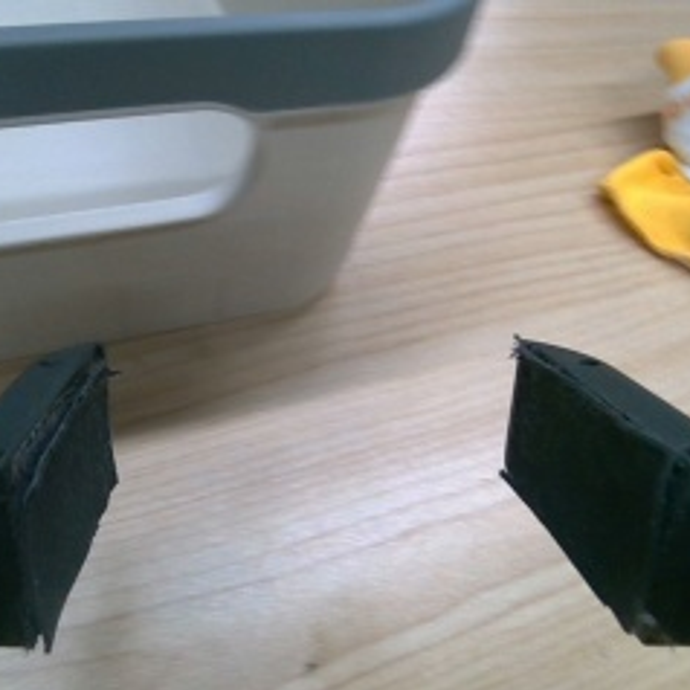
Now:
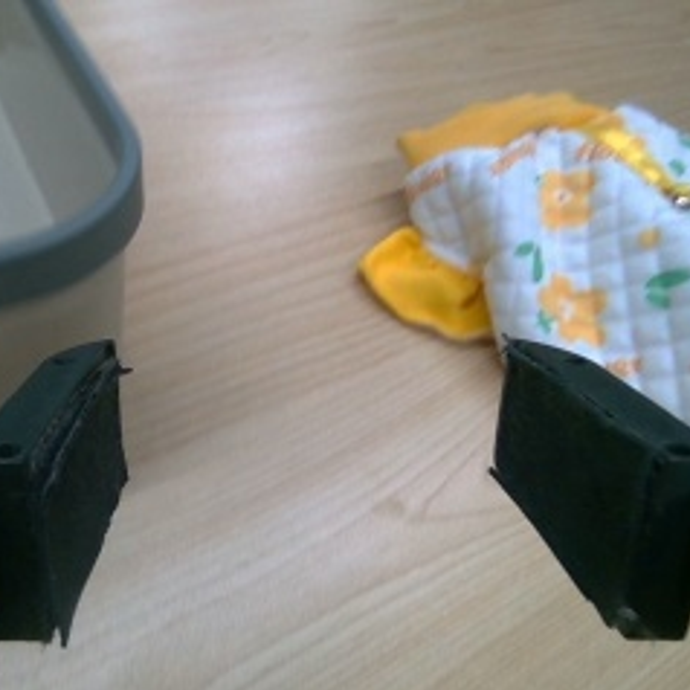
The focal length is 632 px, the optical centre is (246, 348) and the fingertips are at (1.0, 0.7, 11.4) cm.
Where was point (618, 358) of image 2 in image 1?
out of view
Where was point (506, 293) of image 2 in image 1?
out of view
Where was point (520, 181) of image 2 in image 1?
out of view
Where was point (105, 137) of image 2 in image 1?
out of view
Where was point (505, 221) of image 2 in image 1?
out of view
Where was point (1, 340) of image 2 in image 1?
[290, 158]
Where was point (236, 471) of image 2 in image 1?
[472, 380]
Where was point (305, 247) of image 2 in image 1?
[536, 160]
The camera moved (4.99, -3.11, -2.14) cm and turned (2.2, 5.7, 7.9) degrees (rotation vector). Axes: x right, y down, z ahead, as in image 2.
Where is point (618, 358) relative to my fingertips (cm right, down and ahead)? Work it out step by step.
In image 1: out of view, so can't triangulate
Depth by eye ≈ 21.5 cm
Right of the camera ≈ 12.8 cm
Down from the camera ≈ 0.3 cm
Offset = (right, down, depth) − fingertips = (12.8, 0.3, 21.5) − (1.0, 0.7, 11.4) = (11.8, -0.4, 10.1) cm
Would the fingertips close on that exact spot? no
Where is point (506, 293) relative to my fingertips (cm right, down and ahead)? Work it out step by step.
In image 1: out of view, so can't triangulate
Depth by eye ≈ 22.5 cm
Right of the camera = (x − centre x) × depth ÷ focal length = (506 − 246) × 22.5 ÷ 632 = 9.3 cm
Down from the camera = (y − centre y) × depth ÷ focal length = (293 − 348) × 22.5 ÷ 632 = -2.0 cm
Offset = (right, down, depth) − fingertips = (9.3, -2.0, 22.5) − (1.0, 0.7, 11.4) = (8.3, -2.7, 11.1) cm
Would the fingertips close on that exact spot? no
